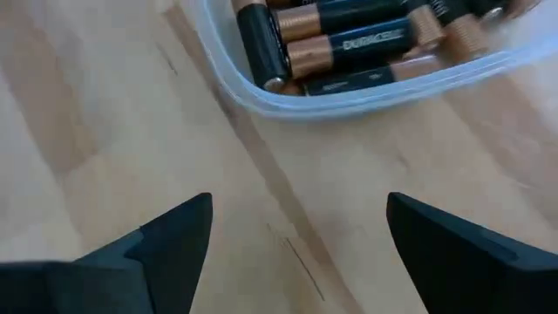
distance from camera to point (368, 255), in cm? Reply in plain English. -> The distance between the lens and point (368, 255) is 12.4 cm.
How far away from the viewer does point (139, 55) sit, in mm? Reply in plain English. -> The camera sees point (139, 55) at a depth of 149 mm.
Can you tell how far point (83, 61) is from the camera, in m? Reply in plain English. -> The distance between the lens and point (83, 61) is 0.152 m.
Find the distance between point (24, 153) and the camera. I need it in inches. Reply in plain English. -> In camera coordinates, point (24, 153) has a depth of 5.8 in.
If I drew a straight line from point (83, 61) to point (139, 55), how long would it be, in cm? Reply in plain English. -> Measured in 3D, the distance from point (83, 61) to point (139, 55) is 3.2 cm.
